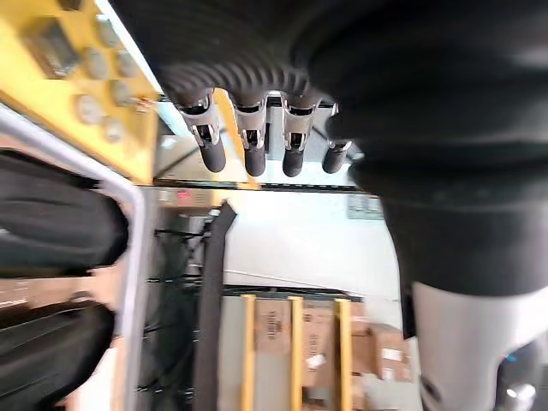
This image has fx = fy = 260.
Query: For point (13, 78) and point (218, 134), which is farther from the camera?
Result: The more distant is point (13, 78).
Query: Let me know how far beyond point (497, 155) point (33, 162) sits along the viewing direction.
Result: Approximately 22.8 centimetres.
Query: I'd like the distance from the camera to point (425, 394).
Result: About 7.1 centimetres.
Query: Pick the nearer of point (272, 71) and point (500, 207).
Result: Point (500, 207) is the nearer one.
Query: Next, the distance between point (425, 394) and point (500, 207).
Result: 5.5 centimetres or so.
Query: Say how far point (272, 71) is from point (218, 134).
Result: The distance is about 8.4 centimetres.
